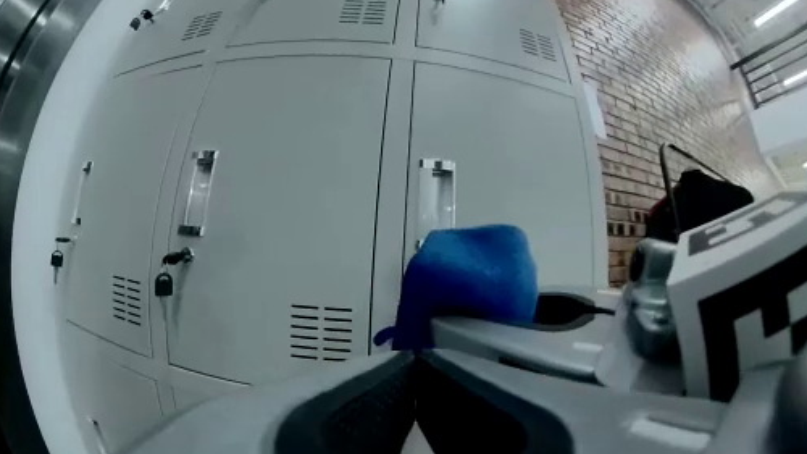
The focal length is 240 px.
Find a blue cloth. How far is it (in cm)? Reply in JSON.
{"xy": [478, 273], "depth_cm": 13.5}
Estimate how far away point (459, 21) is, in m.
0.309
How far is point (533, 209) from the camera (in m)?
0.286
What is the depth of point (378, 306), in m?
0.251
